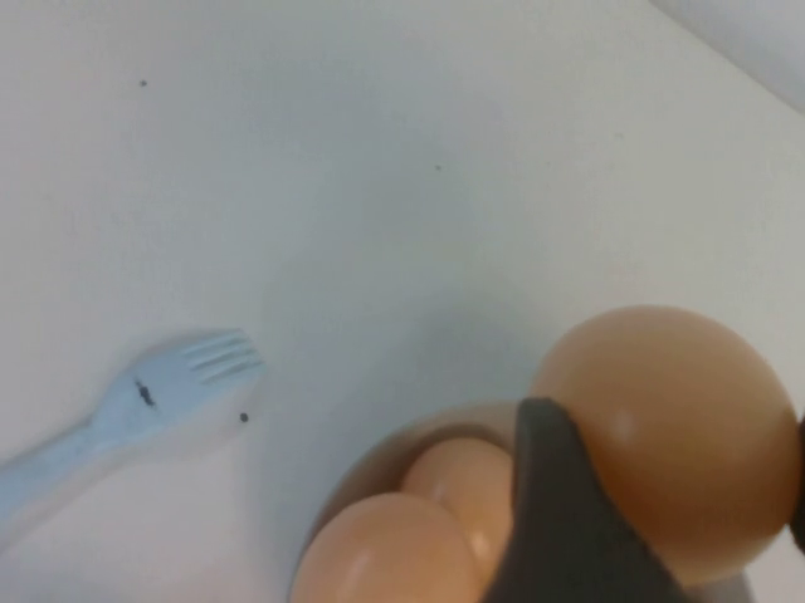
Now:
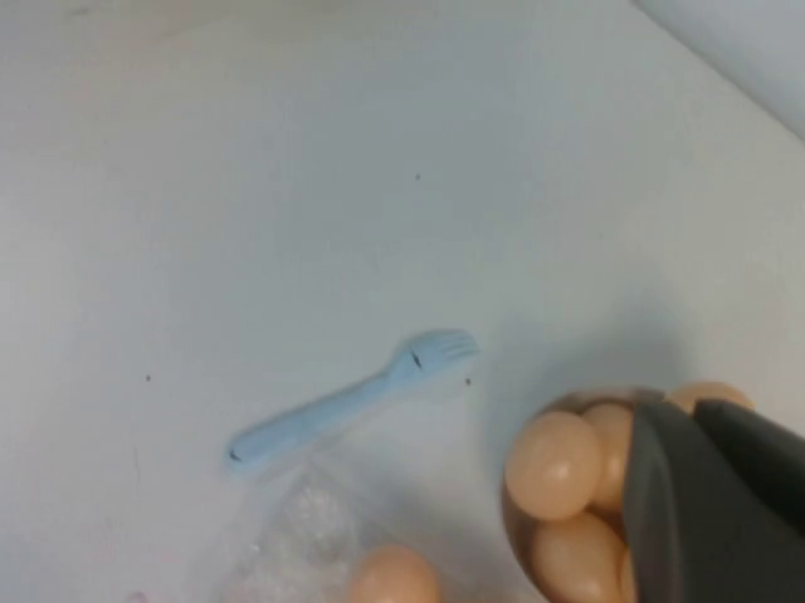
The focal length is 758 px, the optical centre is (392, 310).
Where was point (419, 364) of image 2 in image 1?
[150, 401]
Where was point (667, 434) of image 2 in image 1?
on the gripper
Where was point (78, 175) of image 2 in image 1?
out of view
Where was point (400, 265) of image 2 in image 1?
[114, 224]
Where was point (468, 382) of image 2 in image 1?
[243, 418]
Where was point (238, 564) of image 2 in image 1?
out of view
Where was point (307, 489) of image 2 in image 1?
out of view
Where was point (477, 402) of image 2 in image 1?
[260, 453]
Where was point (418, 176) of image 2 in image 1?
[139, 77]
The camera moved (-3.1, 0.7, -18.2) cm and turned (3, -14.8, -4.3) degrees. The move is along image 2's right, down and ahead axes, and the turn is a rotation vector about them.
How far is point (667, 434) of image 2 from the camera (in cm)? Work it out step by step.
Match in image 1: it moves with the camera, so can't triangulate
Estimated depth ≈ 10.1 cm
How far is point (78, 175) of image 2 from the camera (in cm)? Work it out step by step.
Match in image 1: out of view, so can't triangulate
Estimated depth ≈ 57.4 cm
